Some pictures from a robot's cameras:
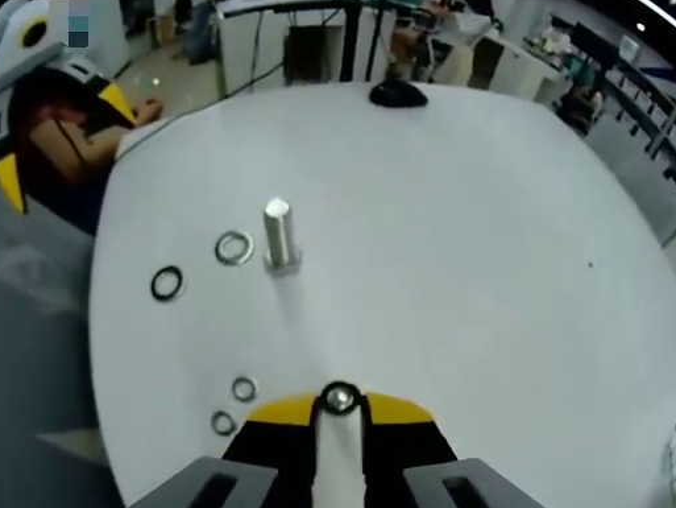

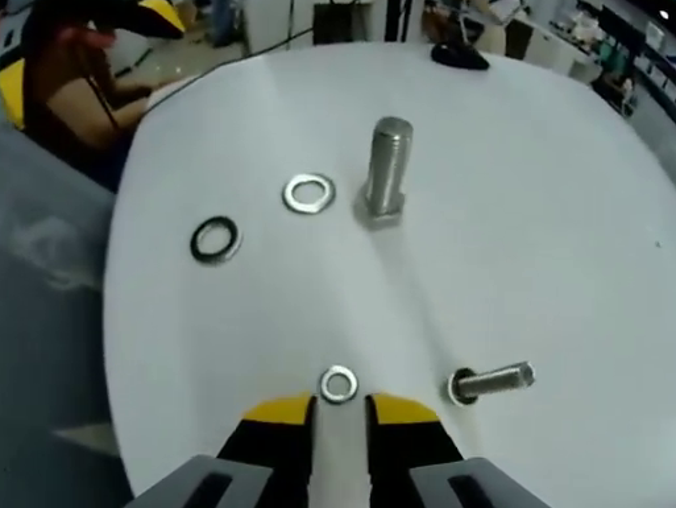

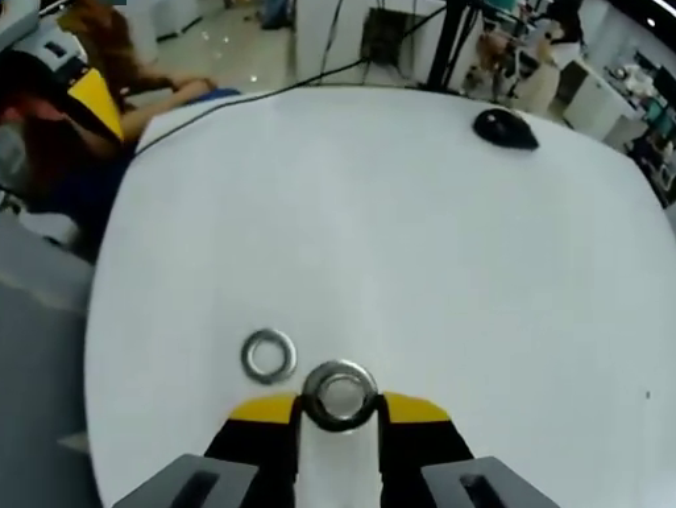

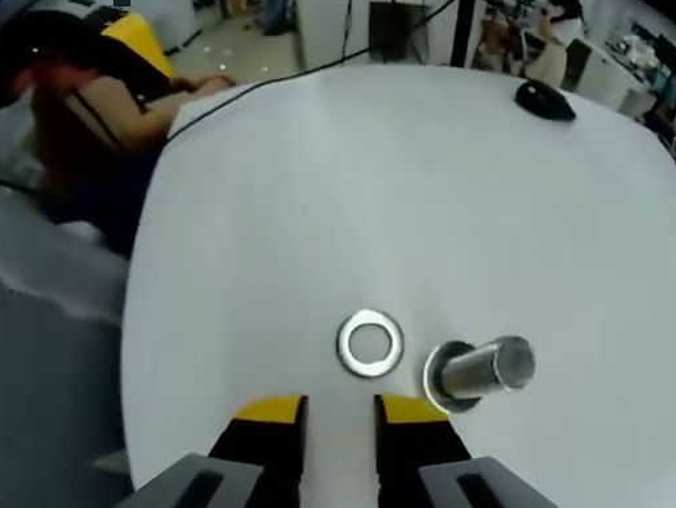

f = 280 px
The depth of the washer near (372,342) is 0.142m.
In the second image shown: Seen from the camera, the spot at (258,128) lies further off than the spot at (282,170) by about 0.030m.
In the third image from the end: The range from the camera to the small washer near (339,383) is 0.126m.
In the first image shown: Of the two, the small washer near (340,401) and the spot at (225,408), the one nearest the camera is the small washer near (340,401).
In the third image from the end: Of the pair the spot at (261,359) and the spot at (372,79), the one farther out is the spot at (372,79).
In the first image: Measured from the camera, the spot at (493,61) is 2.064m away.
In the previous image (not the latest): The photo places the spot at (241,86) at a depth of 1.684m.
